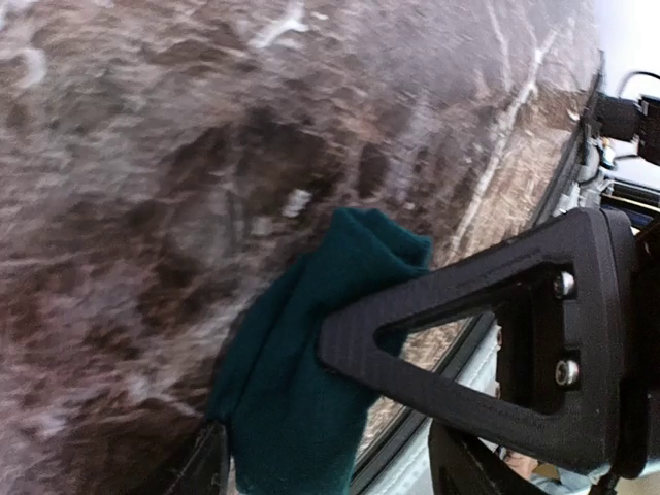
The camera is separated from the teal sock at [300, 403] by 9.1cm.
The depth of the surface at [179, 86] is 6.3cm.
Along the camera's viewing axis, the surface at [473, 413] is 7.1cm out.
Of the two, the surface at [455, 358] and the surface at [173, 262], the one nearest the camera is the surface at [173, 262].
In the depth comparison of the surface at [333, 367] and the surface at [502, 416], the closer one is the surface at [502, 416].
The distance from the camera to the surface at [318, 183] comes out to 9.5cm.
